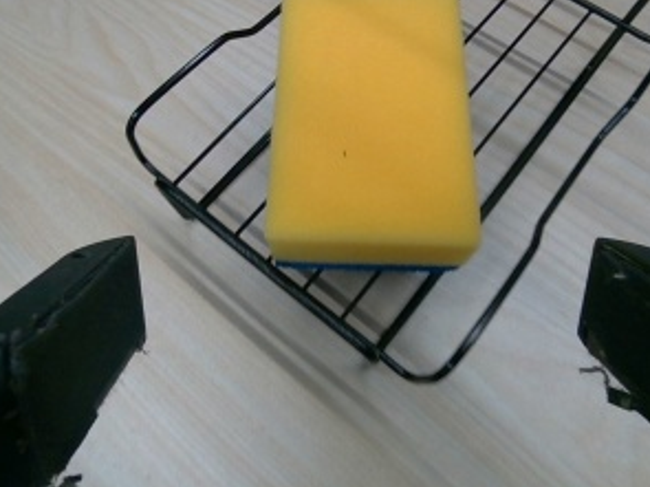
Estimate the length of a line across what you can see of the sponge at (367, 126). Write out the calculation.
Real size ≈ 6.8 cm
Edge pixels: (274, 126), (470, 126)
Apparent size = 470 - 274 = 196 px
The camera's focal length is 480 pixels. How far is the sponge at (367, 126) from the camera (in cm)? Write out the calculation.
Depth = focal length · real size / apparent size = 480 · 6.8 / 196 = 16.7 cm
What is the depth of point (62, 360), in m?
0.068
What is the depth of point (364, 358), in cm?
20.2
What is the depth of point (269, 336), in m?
0.207
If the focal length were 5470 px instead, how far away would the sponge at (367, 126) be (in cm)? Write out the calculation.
Depth = focal length · real size / apparent size = 5470 · 6.8 / 196 = 189.8 cm
